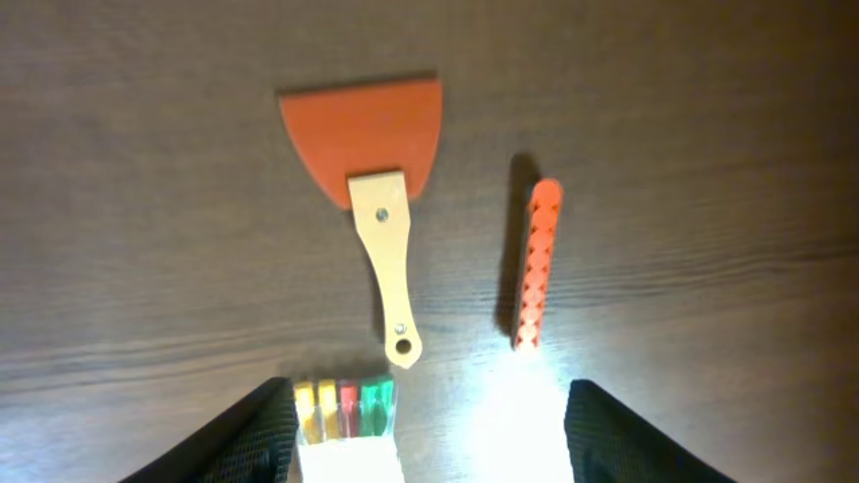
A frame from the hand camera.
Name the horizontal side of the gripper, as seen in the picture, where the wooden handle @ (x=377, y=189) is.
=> left
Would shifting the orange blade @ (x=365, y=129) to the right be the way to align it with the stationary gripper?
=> yes
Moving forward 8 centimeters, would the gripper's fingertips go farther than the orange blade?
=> no
